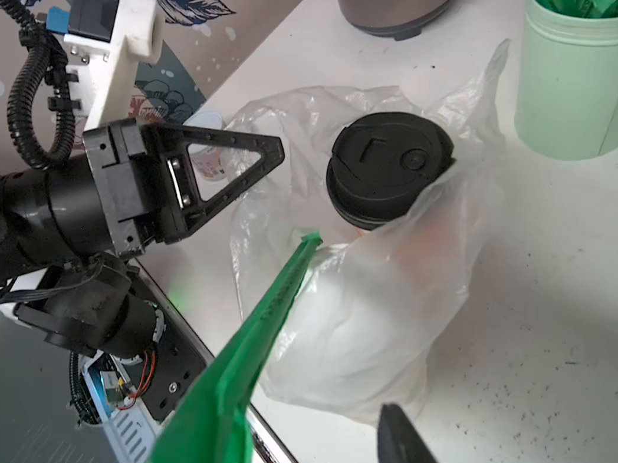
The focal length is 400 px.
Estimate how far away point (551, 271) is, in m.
0.361
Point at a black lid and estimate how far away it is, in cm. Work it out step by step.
Position in the image: (394, 149)
Endpoints: (337, 211), (423, 118)
Size in the image = √((423 - 337)² + (211 - 118)²) = 127 px
Physical size ≈ 8.3 cm
Distance from the camera = focal length × physical size / size in the image = 400 × 8.3 / 127 = 26.1 cm
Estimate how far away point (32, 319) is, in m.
0.350
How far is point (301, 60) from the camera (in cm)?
66.0
